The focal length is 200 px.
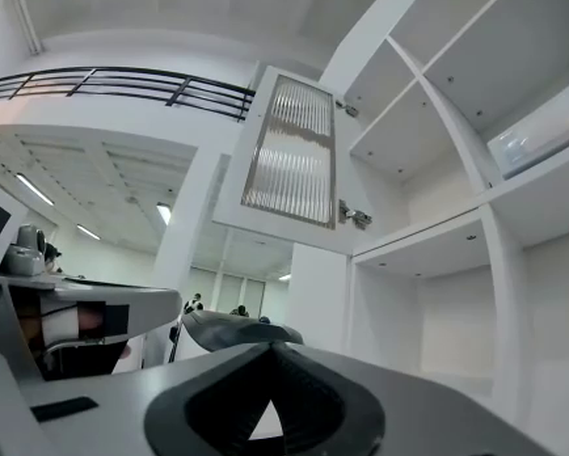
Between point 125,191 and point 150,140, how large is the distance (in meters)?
1.84

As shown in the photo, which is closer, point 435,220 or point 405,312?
point 435,220

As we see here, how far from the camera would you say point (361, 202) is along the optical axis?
49.3 centimetres

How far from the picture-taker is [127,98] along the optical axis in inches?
62.72

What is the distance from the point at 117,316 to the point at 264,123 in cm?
51.5

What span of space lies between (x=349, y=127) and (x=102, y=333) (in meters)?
0.73

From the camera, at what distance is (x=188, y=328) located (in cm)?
64.9

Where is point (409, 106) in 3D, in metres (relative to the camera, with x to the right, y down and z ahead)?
(0.293, -0.285, 0.388)

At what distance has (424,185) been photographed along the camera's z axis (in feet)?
1.77

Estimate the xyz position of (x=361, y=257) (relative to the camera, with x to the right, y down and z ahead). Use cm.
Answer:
(15.8, 5.9, 39.2)

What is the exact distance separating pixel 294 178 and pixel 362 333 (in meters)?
0.36

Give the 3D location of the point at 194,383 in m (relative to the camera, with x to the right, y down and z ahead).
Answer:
(-0.032, 0.055, 0.054)

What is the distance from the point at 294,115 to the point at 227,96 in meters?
2.34

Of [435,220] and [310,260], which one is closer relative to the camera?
[435,220]

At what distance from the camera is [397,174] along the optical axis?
0.59m

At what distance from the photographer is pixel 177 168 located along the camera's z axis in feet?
7.43

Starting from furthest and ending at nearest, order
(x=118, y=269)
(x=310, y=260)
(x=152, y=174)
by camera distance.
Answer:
(x=118, y=269) > (x=152, y=174) > (x=310, y=260)

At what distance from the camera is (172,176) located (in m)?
2.40

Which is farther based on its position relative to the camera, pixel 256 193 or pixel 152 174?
pixel 152 174

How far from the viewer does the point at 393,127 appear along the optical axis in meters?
0.45

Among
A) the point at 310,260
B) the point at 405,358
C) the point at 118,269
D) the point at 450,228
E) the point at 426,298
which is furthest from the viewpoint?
the point at 118,269

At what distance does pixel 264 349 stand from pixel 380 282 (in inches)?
15.52

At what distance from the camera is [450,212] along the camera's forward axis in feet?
0.73
